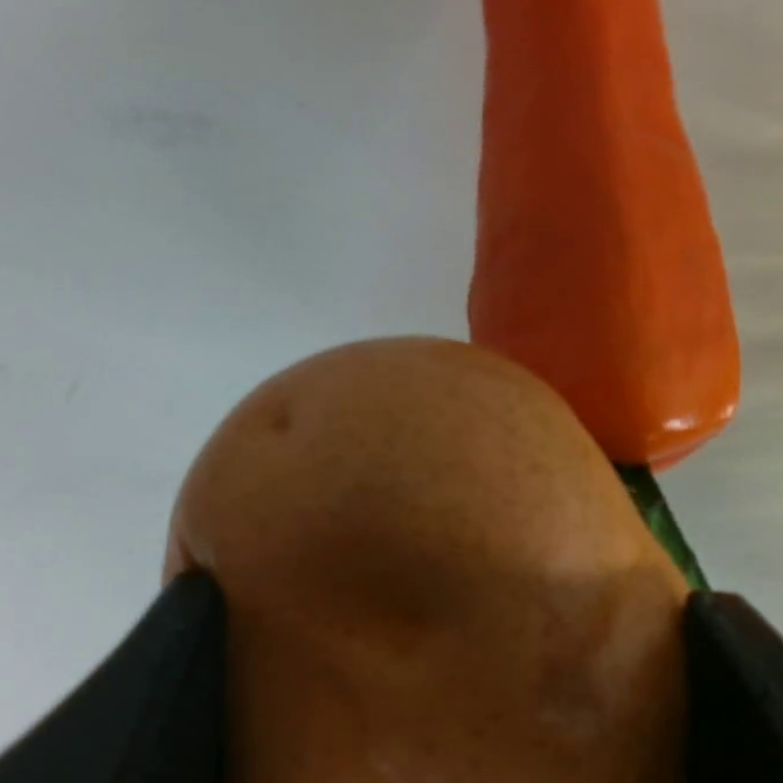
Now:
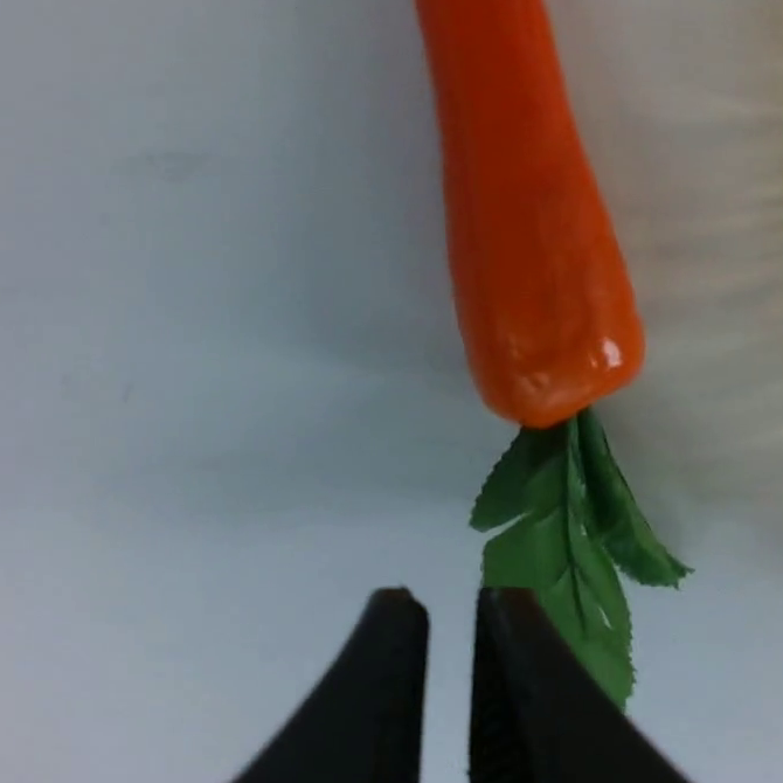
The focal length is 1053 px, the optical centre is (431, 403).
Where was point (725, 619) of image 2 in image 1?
hidden
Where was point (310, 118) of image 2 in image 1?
[333, 90]
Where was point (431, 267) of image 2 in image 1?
[450, 272]
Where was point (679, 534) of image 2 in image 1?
hidden
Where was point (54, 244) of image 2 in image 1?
[20, 198]
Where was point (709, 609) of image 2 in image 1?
hidden
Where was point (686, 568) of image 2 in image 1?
hidden
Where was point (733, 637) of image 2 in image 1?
hidden
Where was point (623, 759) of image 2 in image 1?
on the gripper
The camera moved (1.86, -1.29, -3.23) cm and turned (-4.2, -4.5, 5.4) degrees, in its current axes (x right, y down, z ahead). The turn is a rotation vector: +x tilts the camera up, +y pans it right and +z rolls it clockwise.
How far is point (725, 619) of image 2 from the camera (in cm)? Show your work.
Match in image 1: hidden, so can't triangulate
Estimated depth ≈ 28.6 cm
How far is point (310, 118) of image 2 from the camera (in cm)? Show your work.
Match in image 1: (333, 90)
Lens distortion: small
Corrected for the turn = (333, 90) rotated by (4.2, 4.5, -5.4) degrees = (381, 13)
Disparity in y = 13 − 118 = -105 px
Pixels from centre = 13 − 403 = -390 px
Depth = (focal length × move down − pixels from centre × move ahead) ÷ disparity = (1053 × (-1.29) − (-390) × (-3.23)) ÷ (-105) = (-1358.37 − 1259.7) ÷ (-105) = -2618.07 ÷ (-105) = 24.9 cm
